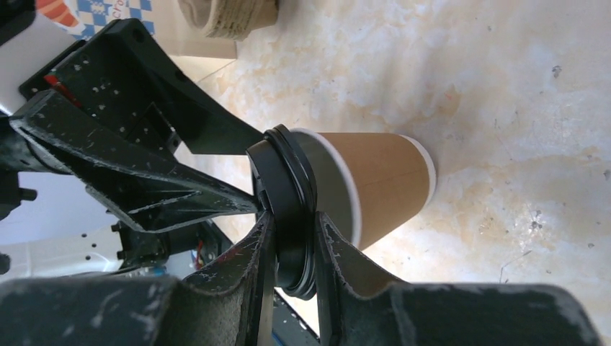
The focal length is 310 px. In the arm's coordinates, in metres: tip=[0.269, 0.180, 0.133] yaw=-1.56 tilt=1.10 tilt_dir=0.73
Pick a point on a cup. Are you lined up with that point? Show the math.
Cup: pixel (372, 167)
Going straight down, the gripper lands at: (422, 192)
Offset right in the image: about 0.005 m, after correcting for the viewing angle (in raw pixels, the point is left of the landing spot)
Offset up in the image: about 0.022 m
Image right, in the arm's axes = (cos(yaw), sin(yaw)) = (cos(-1.56), sin(-1.56)) = (0.011, -1.000)
Image up, in the arm's axes = (-sin(yaw), cos(yaw)) = (1.000, 0.011)
Move = offset right * image right + offset up * image up = 0.005 * (0.011, -1.000) + 0.022 * (1.000, 0.011) = (0.022, -0.005) m
Target = tip + move = (0.269, 0.180) + (0.022, -0.005) = (0.291, 0.175) m
Length of the move = sqrt(0.022^2 + (-0.005)^2) = 0.023 m
Lined up (within 0.02 m)? 0.023 >= 0.02, so no
